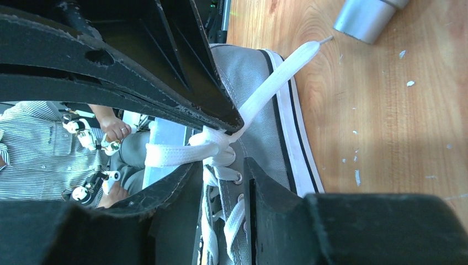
Operator: Suppose the knot gets carried past the silver cylinder @ (364, 16) to its far side. Would it go right or left across the image?
[A] right
[B] left
Robot: A
Operator: To crop away whatever lies beyond the silver cylinder @ (364, 16), on the side opposite the knot, which edge of the image would you trim, left or right?
[A] right
[B] left
Robot: A
Operator: If you scatter-plot the objects' pixel coordinates on matplotlib's default y-up axes without inverting them, which of the silver cylinder @ (364, 16) or the knot is plotted higher?
[A] the knot
[B] the silver cylinder
Robot: A
